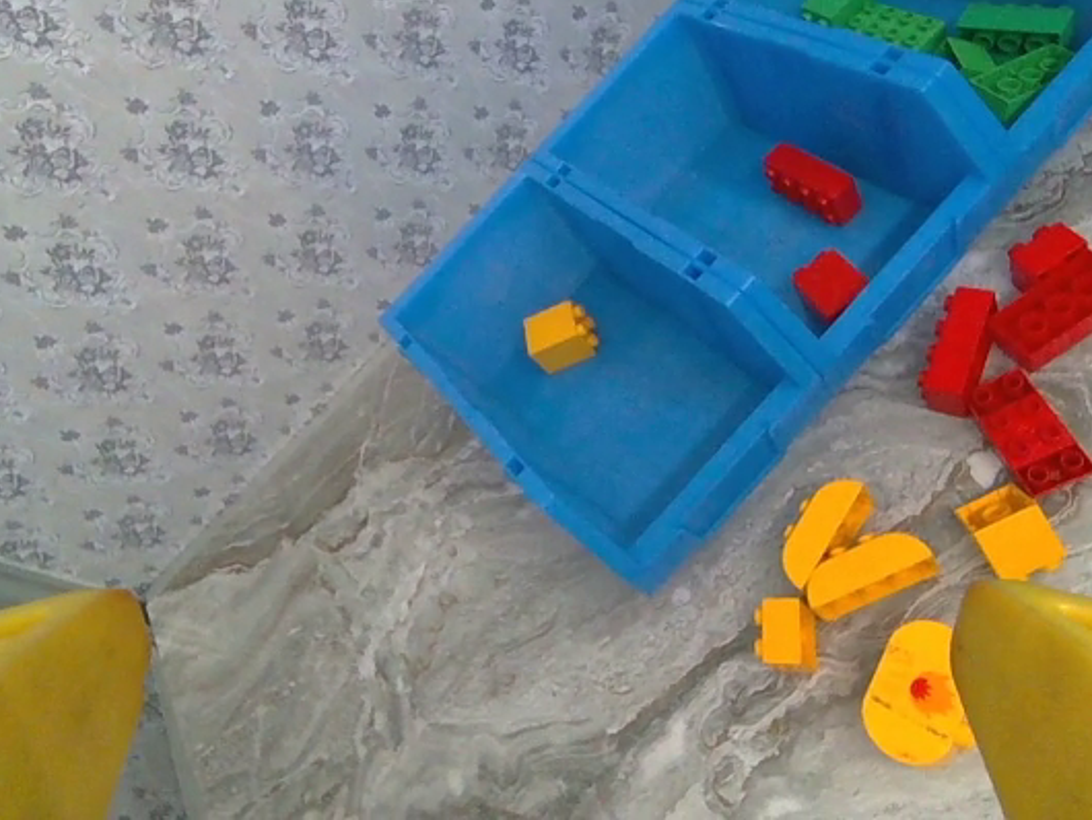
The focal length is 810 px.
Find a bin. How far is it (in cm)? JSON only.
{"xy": [687, 542], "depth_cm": 44.9}
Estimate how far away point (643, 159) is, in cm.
59.1
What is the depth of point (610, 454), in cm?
53.9
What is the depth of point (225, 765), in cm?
57.5
